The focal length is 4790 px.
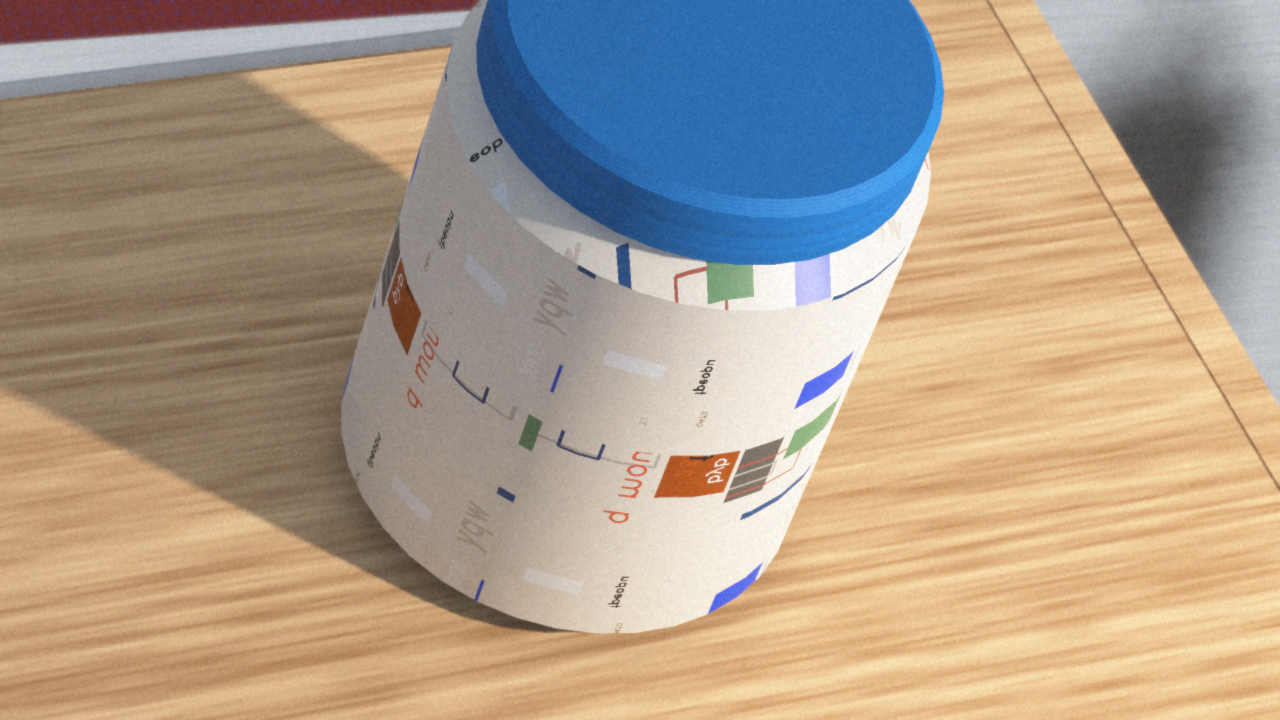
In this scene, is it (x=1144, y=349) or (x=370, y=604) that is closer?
(x=370, y=604)

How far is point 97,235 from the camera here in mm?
842

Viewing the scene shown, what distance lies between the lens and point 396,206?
86.5cm

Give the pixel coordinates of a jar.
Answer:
[635,293]

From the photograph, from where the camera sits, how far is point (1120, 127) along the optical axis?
5.311ft

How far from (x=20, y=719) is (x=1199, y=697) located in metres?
0.208

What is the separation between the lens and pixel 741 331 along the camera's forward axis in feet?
2.455

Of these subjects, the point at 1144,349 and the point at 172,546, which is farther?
the point at 1144,349

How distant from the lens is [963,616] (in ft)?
2.737

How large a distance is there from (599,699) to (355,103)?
0.138 metres

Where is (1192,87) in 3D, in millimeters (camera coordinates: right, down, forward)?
(190, -93, 1641)

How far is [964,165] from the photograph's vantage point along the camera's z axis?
0.910m

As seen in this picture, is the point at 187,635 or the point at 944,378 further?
the point at 944,378

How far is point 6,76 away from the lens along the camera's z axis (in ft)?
4.931

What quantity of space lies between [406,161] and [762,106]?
141mm

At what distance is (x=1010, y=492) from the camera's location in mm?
857

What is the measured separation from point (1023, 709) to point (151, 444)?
0.156m

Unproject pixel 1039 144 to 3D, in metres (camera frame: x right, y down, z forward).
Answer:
(0.077, -0.041, 0.919)
